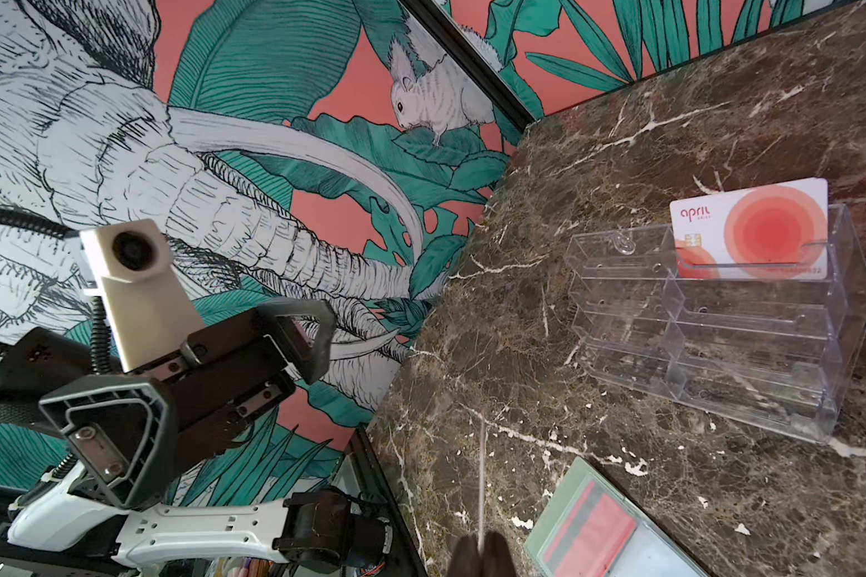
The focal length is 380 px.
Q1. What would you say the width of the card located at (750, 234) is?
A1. ~2.1 inches.

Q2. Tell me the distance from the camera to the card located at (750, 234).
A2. ~9.4 inches.

